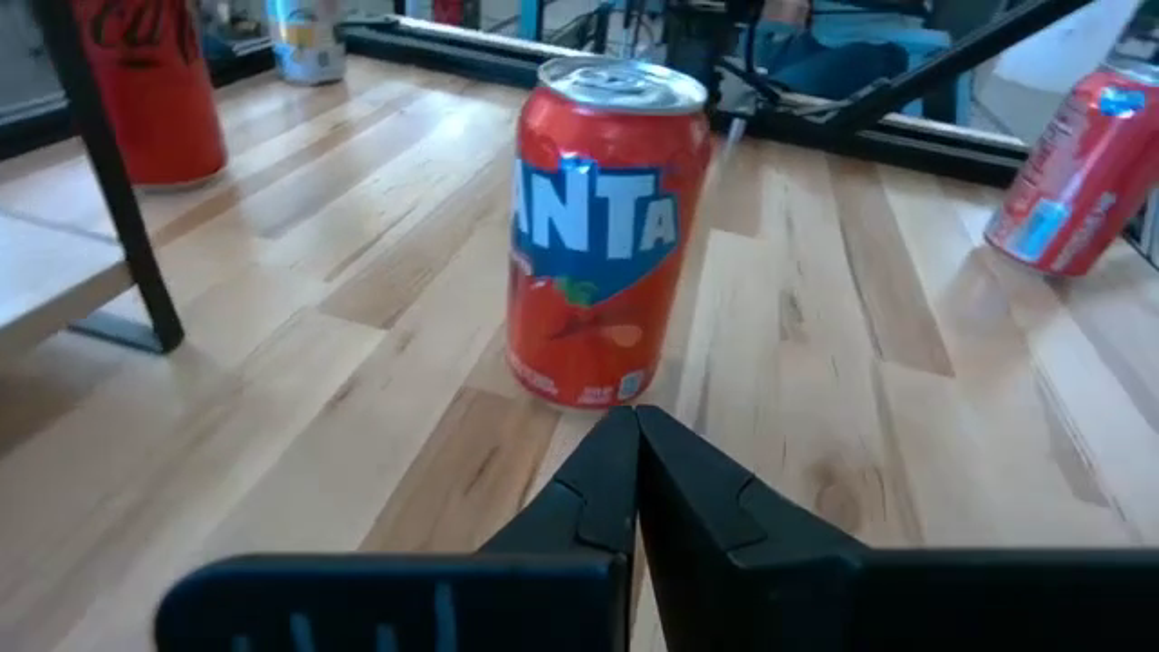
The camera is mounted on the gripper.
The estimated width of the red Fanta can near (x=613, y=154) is 6.1 centimeters.
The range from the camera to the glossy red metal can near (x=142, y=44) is 29.0 centimeters.
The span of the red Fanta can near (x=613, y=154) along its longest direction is 12.3 centimeters.
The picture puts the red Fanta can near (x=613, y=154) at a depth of 17.0 centimeters.
